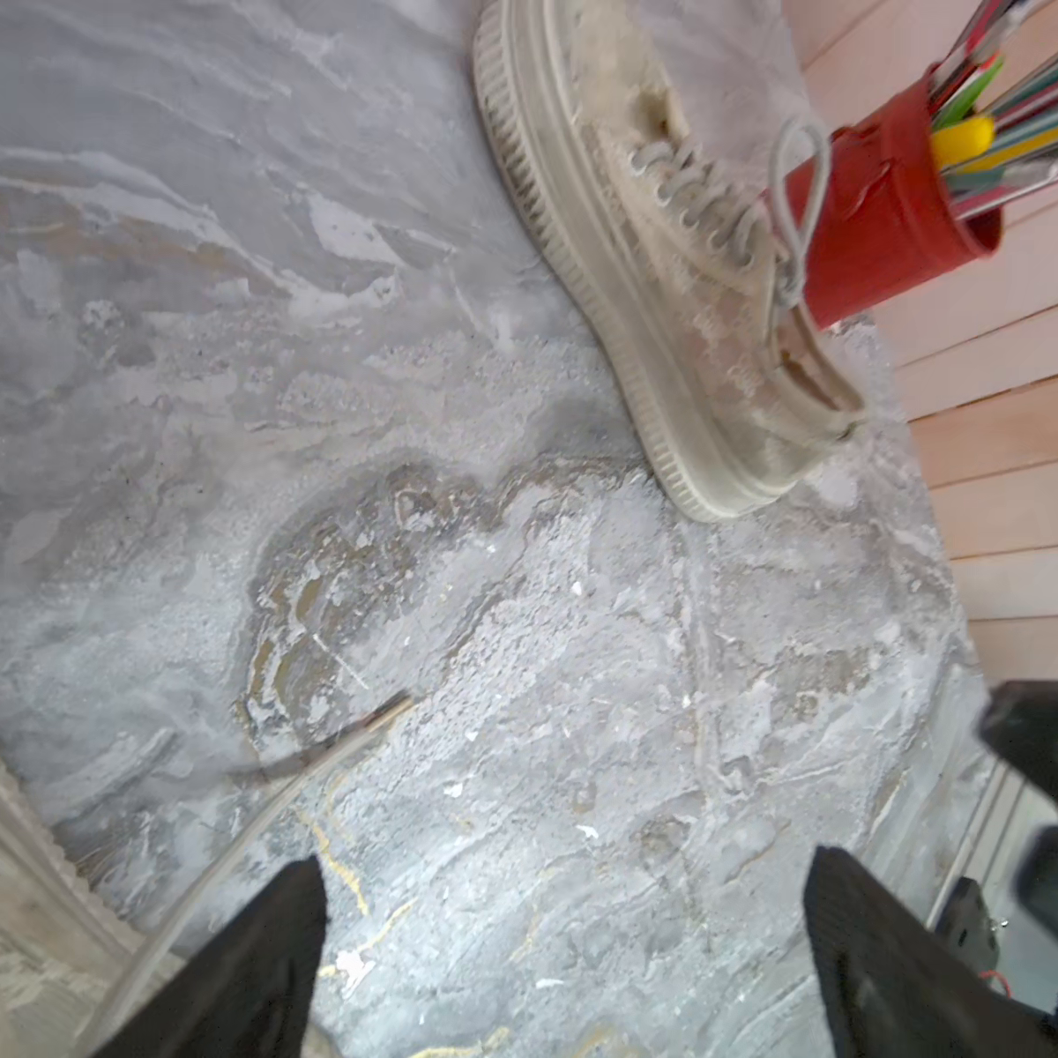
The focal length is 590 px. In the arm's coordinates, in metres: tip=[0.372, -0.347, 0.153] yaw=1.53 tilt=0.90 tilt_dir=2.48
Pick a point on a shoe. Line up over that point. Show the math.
Shoe: pixel (674, 266)
Spot straight below the gripper: (335, 777)
Error right in the image: about 0.105 m
Error up in the image: about 0.189 m
Image right, in the arm's axes = (cos(yaw), sin(yaw)) = (cos(1.53), sin(1.53)) = (0.041, 0.999)
Image up, in the arm's axes = (-sin(yaw), cos(yaw)) = (-0.999, 0.041)
Move = error right * image right + error up * image up = 0.105 * (0.041, 0.999) + 0.189 * (-0.999, 0.041) = (-0.185, 0.113) m
Target = tip + move = (0.372, -0.347) + (-0.185, 0.113) = (0.187, -0.234) m
Length of the move = sqrt((-0.185)^2 + 0.113^2) = 0.217 m
Lined up already (within 0.02 m)? 0.217 >= 0.02, so no
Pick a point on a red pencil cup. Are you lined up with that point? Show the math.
Red pencil cup: pixel (891, 236)
Spot straight below the gripper: (335, 777)
Error right in the image: about 0.231 m
Error up in the image: about 0.240 m
Image right, in the arm's axes = (cos(yaw), sin(yaw)) = (cos(1.53), sin(1.53)) = (0.041, 0.999)
Image up, in the arm's axes = (-sin(yaw), cos(yaw)) = (-0.999, 0.041)
Move = error right * image right + error up * image up = 0.231 * (0.041, 0.999) + 0.240 * (-0.999, 0.041) = (-0.230, 0.241) m
Target = tip + move = (0.372, -0.347) + (-0.230, 0.241) = (0.142, -0.106) m
Length of the move = sqrt((-0.230)^2 + 0.241^2) = 0.333 m
Lined up (within 0.02 m)? 0.333 >= 0.02, so no
